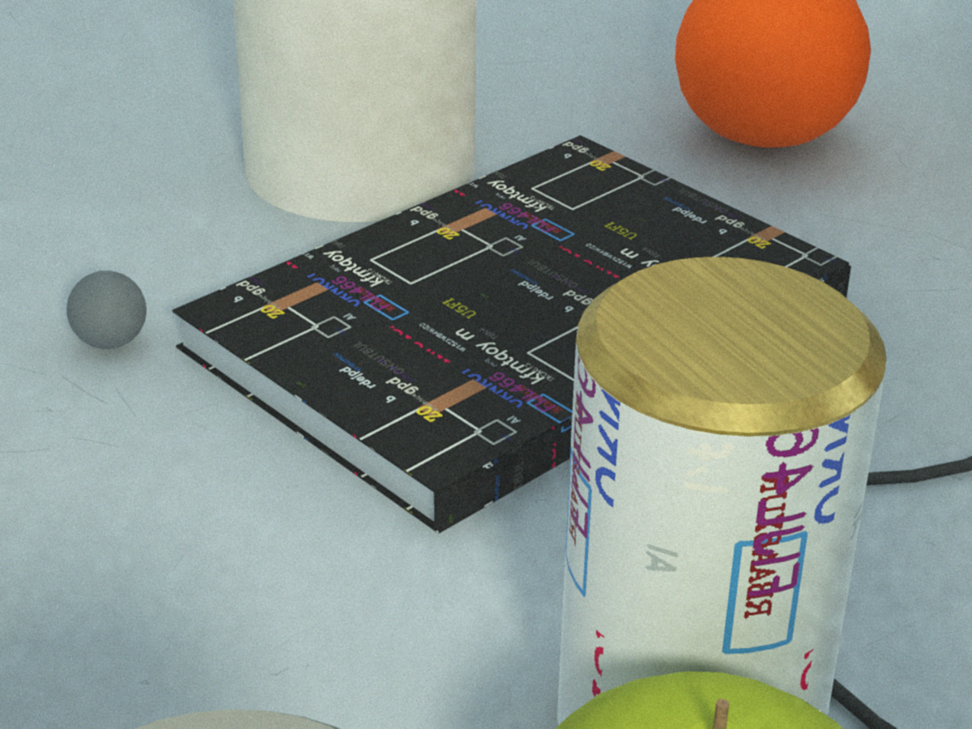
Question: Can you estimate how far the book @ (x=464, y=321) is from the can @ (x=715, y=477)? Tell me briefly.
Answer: Around 22.7 cm.

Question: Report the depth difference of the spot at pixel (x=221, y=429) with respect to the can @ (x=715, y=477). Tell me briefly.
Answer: Something like 19.1 cm.

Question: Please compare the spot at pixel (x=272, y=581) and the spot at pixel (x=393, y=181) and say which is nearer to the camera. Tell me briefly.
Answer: The spot at pixel (x=272, y=581).

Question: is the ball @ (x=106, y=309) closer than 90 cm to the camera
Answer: Yes.

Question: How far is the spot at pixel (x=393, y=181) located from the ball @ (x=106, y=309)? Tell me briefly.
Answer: Looks like 13.1 cm.

